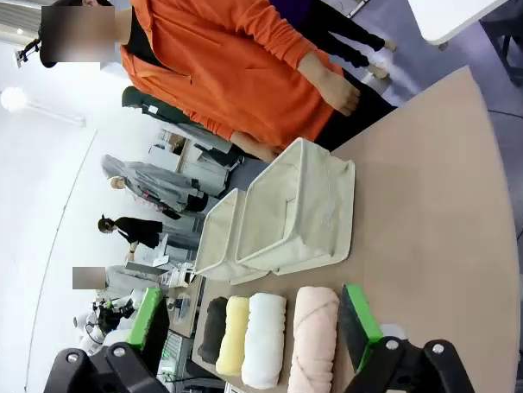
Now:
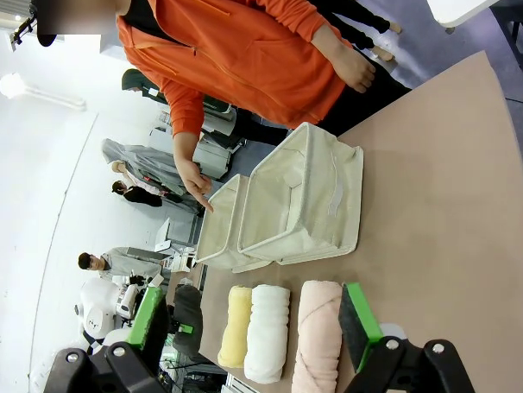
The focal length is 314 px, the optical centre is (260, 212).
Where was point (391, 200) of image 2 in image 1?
[381, 210]
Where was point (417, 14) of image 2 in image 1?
[411, 31]
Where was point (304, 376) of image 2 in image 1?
[299, 378]
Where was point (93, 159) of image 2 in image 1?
[92, 174]
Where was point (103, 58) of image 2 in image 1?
[103, 75]
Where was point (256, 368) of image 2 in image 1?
[253, 374]
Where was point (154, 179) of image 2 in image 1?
[153, 195]
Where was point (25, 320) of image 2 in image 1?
[22, 333]
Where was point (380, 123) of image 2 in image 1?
[370, 138]
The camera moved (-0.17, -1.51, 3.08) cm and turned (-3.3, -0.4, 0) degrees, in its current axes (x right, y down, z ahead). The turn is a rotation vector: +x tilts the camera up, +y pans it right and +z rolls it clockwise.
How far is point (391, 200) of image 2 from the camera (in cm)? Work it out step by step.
In image 1: (381, 210)
Lens distortion: too large to triangulate
Depth ≈ 49.3 cm
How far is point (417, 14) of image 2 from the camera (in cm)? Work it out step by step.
In image 1: (411, 31)
Lens distortion: too large to triangulate
Depth ≈ 171.6 cm
